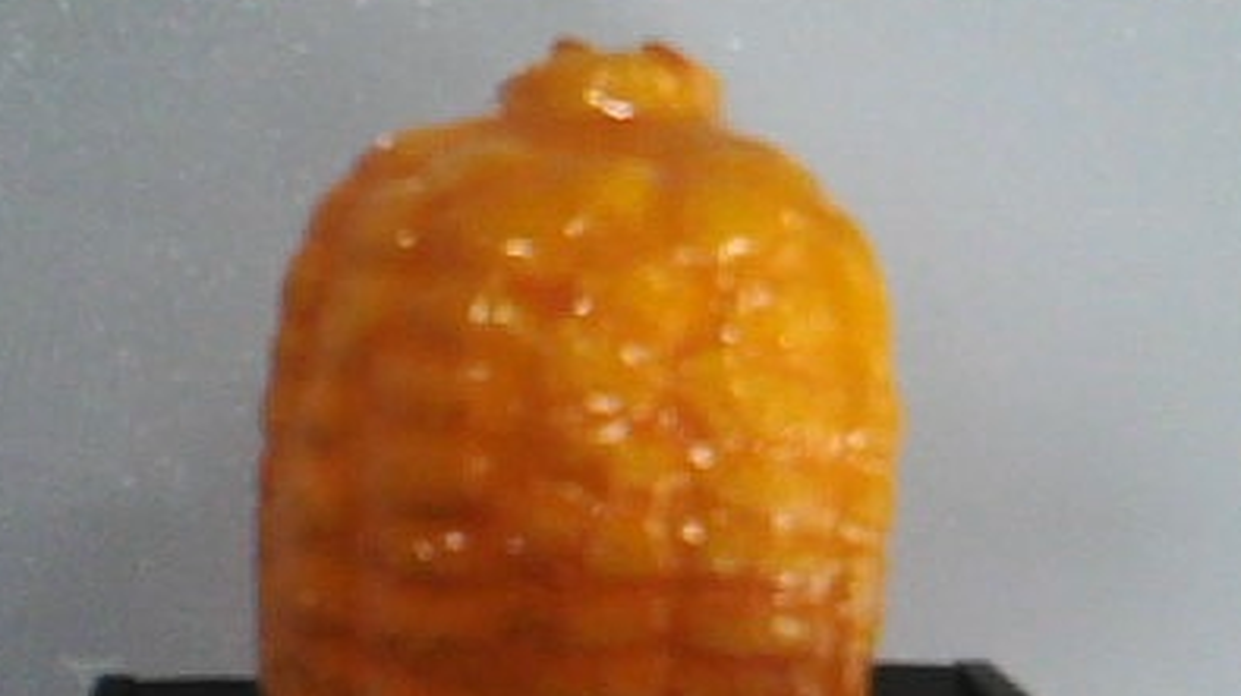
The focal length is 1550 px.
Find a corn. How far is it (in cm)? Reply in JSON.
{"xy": [577, 470], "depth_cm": 8.3}
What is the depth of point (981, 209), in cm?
14.1
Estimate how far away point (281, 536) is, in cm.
9.2
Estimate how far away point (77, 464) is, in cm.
13.3
